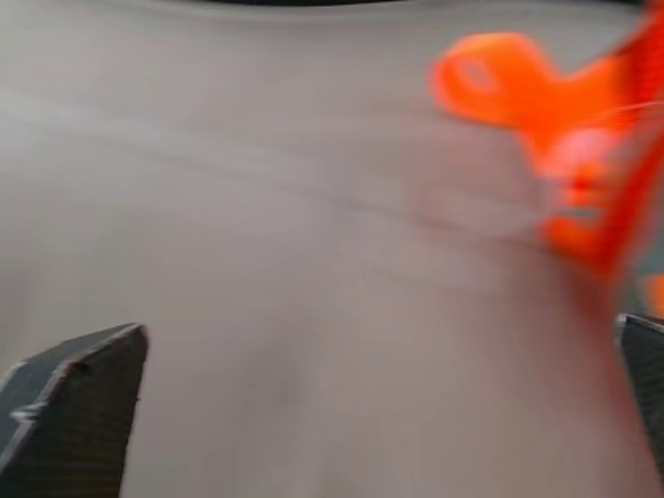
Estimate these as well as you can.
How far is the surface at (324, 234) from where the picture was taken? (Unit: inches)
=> 9.9 inches from the camera.
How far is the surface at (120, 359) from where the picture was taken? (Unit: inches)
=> 3.5 inches from the camera.
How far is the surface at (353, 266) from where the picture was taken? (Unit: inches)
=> 9.5 inches from the camera.
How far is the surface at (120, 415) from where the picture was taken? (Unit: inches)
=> 3.4 inches from the camera.
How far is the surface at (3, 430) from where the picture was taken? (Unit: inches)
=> 2.5 inches from the camera.
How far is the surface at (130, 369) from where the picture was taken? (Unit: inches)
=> 3.6 inches from the camera.
